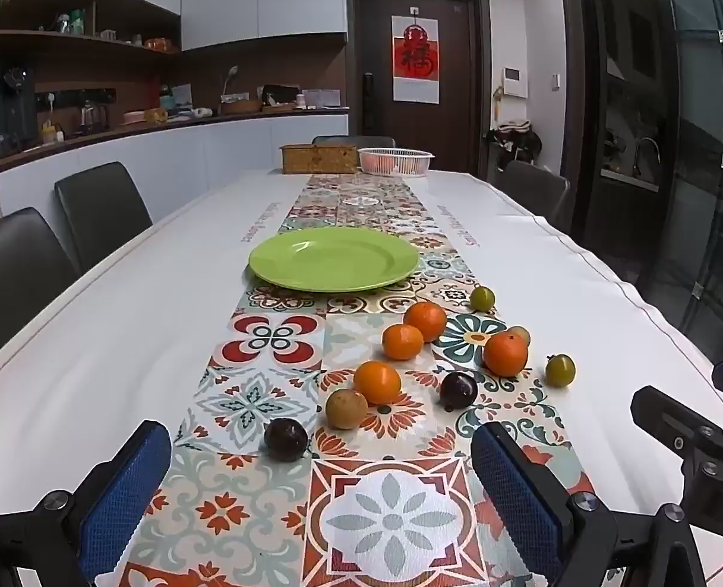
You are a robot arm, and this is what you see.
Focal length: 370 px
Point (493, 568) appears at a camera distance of 146 mm.
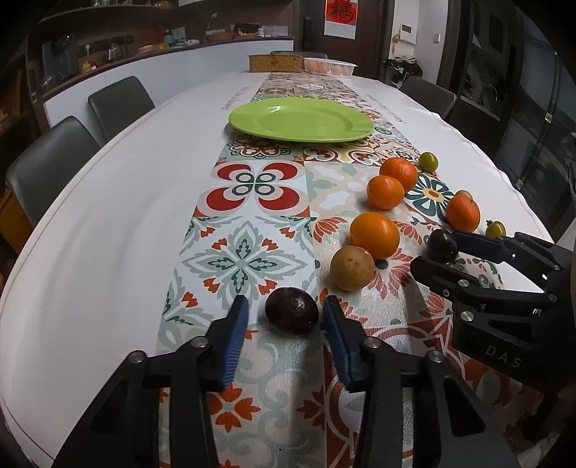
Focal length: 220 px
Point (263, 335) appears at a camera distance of 117 mm.
